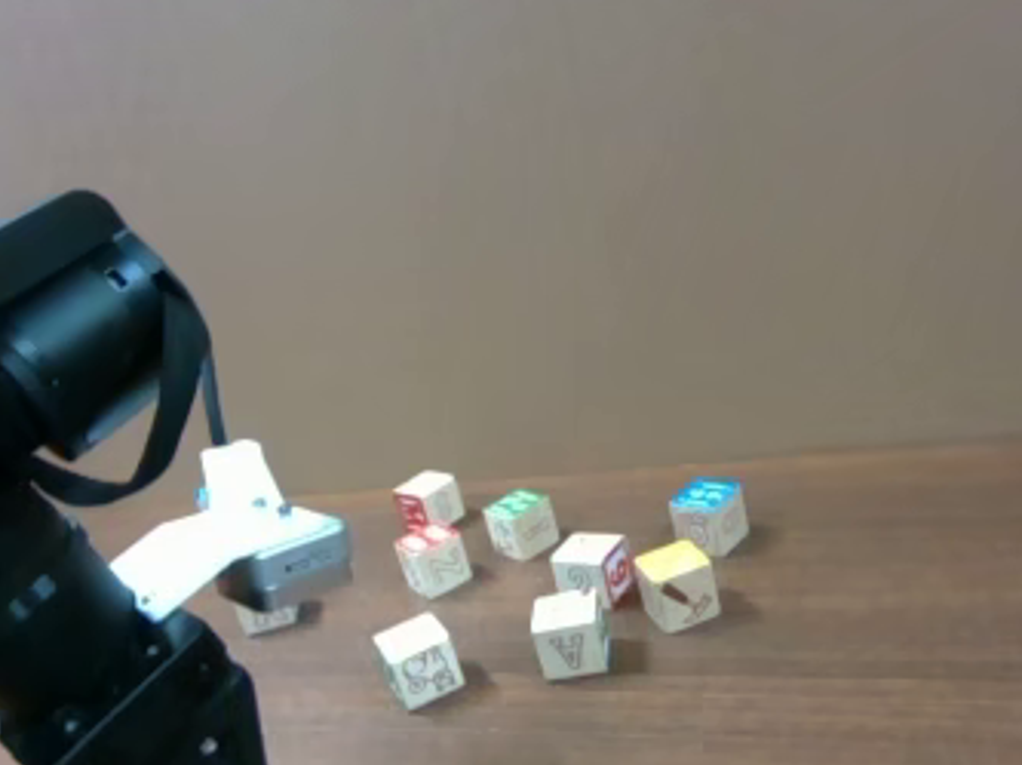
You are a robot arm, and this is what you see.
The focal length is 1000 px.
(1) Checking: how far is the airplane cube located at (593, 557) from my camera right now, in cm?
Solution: The camera is 50 centimeters from the airplane cube located at (593, 557).
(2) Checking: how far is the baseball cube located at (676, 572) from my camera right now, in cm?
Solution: The camera is 47 centimeters from the baseball cube located at (676, 572).
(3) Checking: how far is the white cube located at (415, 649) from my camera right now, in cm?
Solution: The camera is 46 centimeters from the white cube located at (415, 649).
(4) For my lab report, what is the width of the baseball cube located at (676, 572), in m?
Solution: Best guess: 0.04 meters.
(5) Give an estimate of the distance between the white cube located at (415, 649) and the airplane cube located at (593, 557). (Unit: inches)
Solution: Close to 4 inches.
